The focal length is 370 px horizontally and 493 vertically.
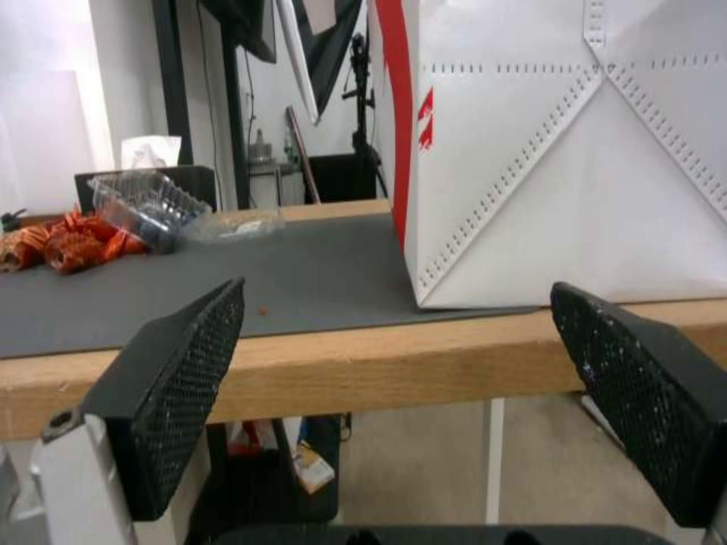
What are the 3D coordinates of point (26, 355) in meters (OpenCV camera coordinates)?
(-0.188, 0.034, 0.204)

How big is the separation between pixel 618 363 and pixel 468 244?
0.110 metres

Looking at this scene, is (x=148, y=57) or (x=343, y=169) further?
(x=343, y=169)

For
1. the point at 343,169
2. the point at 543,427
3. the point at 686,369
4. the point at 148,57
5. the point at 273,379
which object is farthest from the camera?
the point at 343,169

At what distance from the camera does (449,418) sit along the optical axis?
64.54 inches

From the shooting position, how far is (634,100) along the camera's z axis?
0.190 meters

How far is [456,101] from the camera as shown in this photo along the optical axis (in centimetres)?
18.7

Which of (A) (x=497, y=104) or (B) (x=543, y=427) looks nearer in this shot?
(A) (x=497, y=104)

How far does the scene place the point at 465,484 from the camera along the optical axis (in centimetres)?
132.3

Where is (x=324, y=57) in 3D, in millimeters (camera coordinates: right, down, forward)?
(-150, -603, 1365)

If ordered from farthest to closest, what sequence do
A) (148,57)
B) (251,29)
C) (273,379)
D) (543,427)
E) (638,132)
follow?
(543,427)
(251,29)
(148,57)
(638,132)
(273,379)

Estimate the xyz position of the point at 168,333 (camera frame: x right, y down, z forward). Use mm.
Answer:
(-48, 11, 89)

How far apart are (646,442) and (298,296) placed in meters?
0.199

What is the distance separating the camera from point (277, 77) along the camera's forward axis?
9.004 ft

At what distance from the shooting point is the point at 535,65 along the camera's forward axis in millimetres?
186

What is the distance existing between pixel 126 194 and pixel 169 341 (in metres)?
0.466

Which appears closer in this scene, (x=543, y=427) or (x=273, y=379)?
(x=273, y=379)

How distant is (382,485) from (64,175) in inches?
45.09

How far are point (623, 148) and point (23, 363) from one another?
0.332 metres

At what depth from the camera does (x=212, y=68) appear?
119.7 centimetres

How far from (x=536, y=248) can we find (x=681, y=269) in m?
0.080

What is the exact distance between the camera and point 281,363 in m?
0.172

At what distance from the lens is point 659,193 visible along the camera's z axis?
19.7cm
